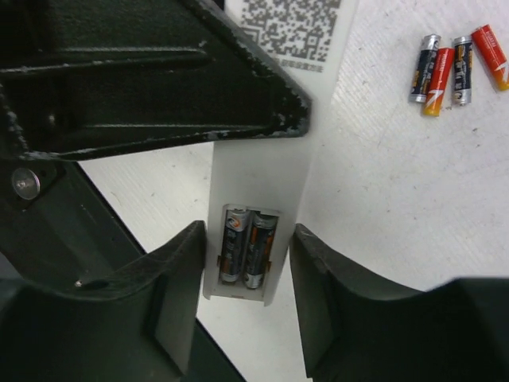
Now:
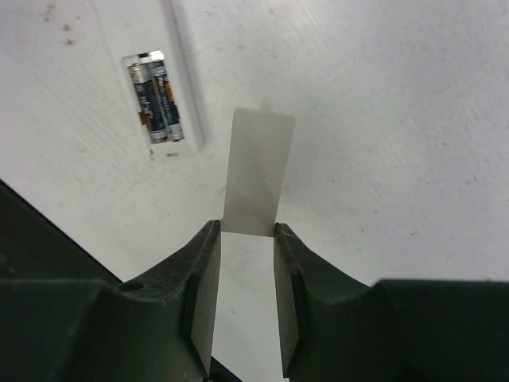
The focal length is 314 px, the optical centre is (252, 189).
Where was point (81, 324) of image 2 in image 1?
on the gripper
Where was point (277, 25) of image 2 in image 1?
[416, 196]
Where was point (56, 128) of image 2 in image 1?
hidden
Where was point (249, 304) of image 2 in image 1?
out of view
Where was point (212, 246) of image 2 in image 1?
on the gripper
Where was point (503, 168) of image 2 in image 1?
out of view
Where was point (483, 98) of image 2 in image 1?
out of view
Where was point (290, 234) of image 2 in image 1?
on the gripper
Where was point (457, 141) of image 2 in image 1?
out of view
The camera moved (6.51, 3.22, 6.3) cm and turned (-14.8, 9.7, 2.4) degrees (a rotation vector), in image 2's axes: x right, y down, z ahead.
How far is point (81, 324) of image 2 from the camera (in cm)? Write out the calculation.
Same point in image 1: it moves with the camera, so can't triangulate
Estimated depth ≈ 3.1 cm
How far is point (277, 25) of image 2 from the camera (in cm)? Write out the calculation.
Same point in image 1: (416, 196)
Lens distortion: small
Corrected for the turn = (416, 196) rotated by (14.8, -9.7, -2.4) degrees = (355, 110)
Disparity in y = 110 − 25 = 85 px
Pixels from centre = 110 − 189 = -79 px
Depth = (focal length × move down − pixels from centre × move ahead) / disparity = (314 × 3.22 − (-79) × 6.3) / 85 = (1011.08 − (-497.7)) / 85 = 1508.78 / 85 = 17.8 cm
